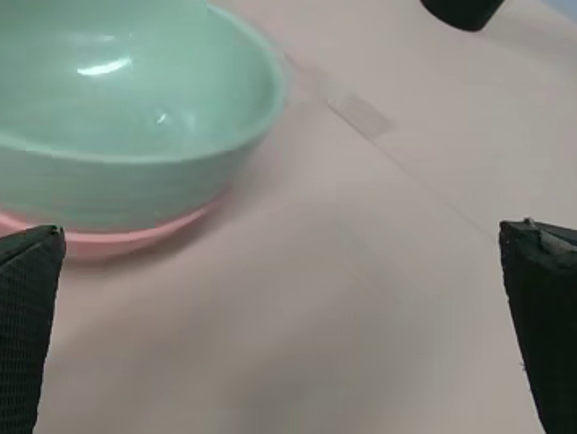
Of the surface at (x=561, y=323) and the surface at (x=185, y=57), the one sitting further away is the surface at (x=185, y=57).
